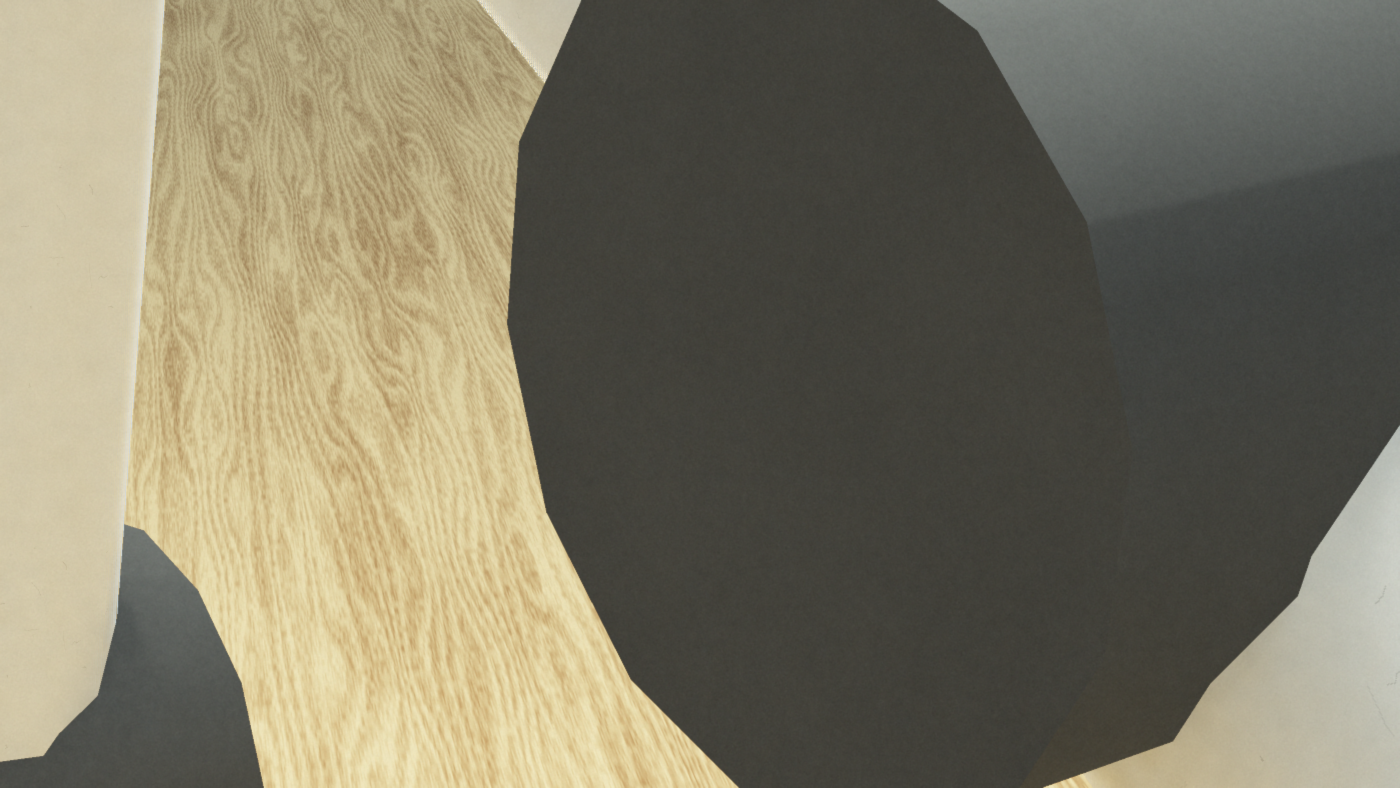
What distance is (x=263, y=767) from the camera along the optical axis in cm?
118.3

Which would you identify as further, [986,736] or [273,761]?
[273,761]

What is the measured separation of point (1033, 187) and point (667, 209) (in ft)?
0.17

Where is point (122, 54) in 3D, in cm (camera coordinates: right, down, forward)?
(-9.7, -5.7, 63.7)

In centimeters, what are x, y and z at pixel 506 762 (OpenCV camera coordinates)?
(-6.0, 11.4, 117.5)

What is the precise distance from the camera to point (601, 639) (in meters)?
1.29

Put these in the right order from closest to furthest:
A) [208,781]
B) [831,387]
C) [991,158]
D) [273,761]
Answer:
[991,158], [831,387], [208,781], [273,761]

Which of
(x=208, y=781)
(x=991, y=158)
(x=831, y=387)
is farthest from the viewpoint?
(x=208, y=781)

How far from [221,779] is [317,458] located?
855mm

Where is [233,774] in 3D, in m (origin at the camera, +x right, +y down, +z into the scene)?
(-0.088, 0.072, 0.715)

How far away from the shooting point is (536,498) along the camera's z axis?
148.2 centimetres

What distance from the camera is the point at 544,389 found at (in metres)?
0.40

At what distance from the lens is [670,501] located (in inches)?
15.07

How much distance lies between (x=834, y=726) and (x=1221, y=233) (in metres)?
0.07

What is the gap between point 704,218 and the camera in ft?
1.21

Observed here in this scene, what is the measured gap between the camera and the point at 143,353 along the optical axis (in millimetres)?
1780

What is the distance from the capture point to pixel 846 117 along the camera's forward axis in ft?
1.15

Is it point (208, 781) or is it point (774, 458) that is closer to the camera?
point (774, 458)

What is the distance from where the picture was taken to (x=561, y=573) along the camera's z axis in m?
1.38

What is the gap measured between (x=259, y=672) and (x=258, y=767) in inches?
22.30

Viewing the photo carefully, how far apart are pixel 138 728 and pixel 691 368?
0.35 m

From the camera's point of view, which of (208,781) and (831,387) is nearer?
(831,387)
